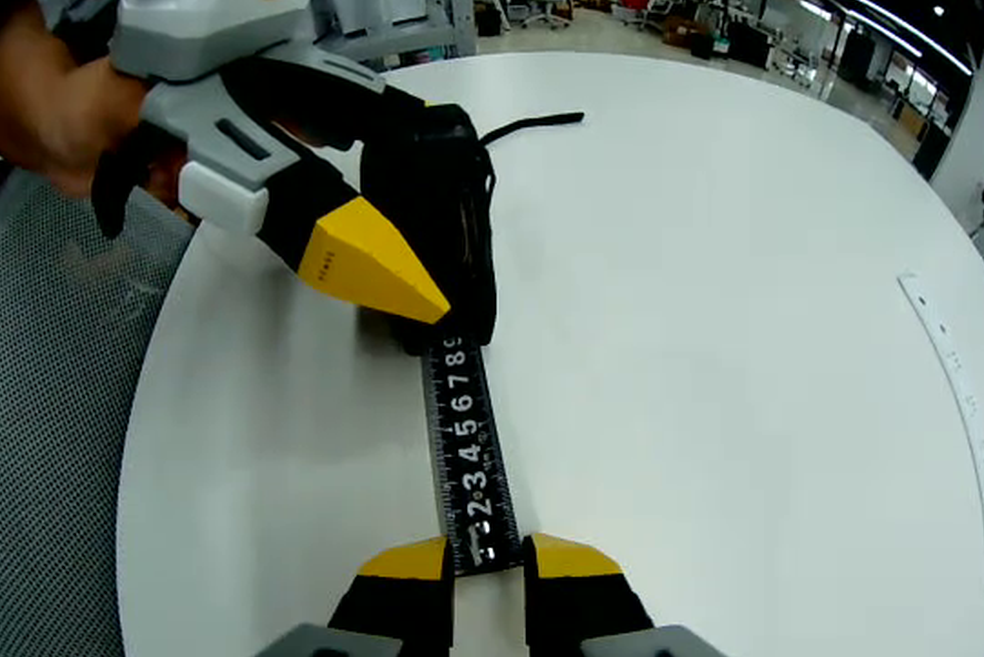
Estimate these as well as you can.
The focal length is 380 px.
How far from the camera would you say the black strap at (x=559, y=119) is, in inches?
Around 10.4 inches.
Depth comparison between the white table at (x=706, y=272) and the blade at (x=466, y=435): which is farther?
The white table is the farther one.
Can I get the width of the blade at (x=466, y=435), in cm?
Maybe 2.2 centimetres.
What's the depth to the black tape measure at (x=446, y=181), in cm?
About 11.7 centimetres from the camera.
